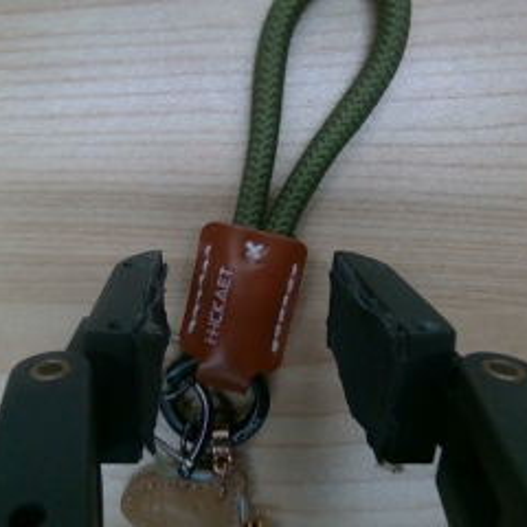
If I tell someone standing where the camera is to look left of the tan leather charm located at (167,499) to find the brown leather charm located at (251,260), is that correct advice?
No.
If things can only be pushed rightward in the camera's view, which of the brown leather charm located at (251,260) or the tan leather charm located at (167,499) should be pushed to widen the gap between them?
The brown leather charm.
